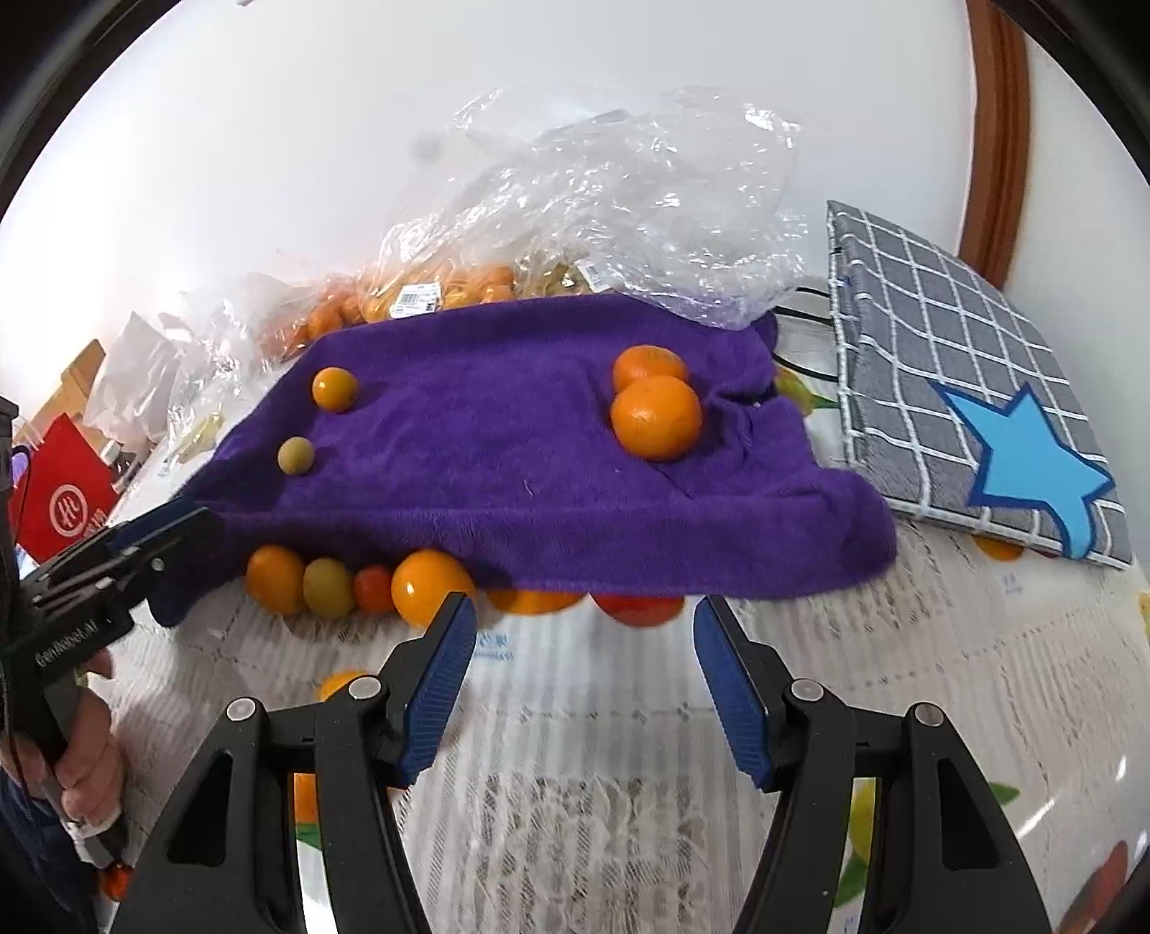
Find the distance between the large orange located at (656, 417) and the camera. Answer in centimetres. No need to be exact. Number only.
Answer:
20
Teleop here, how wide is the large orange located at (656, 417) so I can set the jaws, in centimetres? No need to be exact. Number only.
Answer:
4
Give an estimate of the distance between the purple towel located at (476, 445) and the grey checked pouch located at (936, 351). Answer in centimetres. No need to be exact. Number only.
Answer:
32
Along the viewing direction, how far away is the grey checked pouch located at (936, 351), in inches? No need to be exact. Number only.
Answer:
9
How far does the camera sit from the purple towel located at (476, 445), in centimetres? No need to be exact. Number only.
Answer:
24
